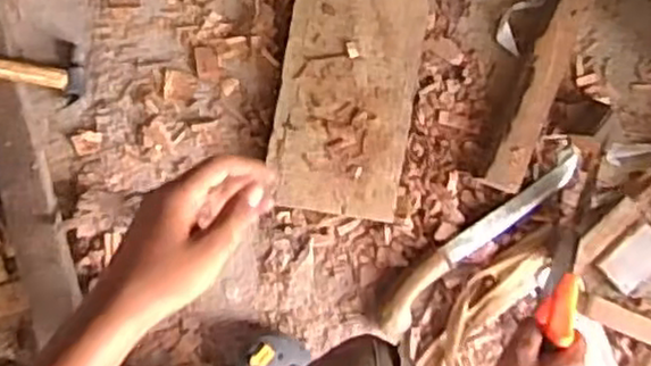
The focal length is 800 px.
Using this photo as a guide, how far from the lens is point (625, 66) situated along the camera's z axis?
117.9 centimetres

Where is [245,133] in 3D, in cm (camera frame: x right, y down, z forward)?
(-10.9, -7.0, 112.9)

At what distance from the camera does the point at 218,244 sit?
20.85 inches

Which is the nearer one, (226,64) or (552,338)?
(552,338)

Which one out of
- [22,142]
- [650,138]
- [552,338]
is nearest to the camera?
[552,338]

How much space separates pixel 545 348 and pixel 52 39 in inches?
30.97

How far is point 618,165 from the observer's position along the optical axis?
115.4 centimetres

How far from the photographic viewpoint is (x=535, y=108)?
44.63 inches

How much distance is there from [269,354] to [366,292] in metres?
0.158

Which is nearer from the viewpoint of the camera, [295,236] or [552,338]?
[552,338]

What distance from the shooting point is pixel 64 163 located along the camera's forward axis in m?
1.112

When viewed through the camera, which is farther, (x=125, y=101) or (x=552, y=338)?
(x=125, y=101)

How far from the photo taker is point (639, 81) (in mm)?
1184

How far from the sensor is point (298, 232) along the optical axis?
44.57 inches

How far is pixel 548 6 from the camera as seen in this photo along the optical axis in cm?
113.1

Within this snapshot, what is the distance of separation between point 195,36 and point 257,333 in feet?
1.374

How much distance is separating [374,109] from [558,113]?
27.9cm

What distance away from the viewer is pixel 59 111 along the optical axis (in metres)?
1.104

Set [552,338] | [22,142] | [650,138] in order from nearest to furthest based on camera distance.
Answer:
1. [552,338]
2. [22,142]
3. [650,138]

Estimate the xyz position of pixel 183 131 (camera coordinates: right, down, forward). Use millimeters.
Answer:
(-194, -73, 1122)

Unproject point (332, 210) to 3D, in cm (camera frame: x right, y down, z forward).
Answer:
(1.1, 3.7, 111.5)

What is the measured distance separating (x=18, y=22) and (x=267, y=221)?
0.434m

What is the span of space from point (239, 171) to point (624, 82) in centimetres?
80.4
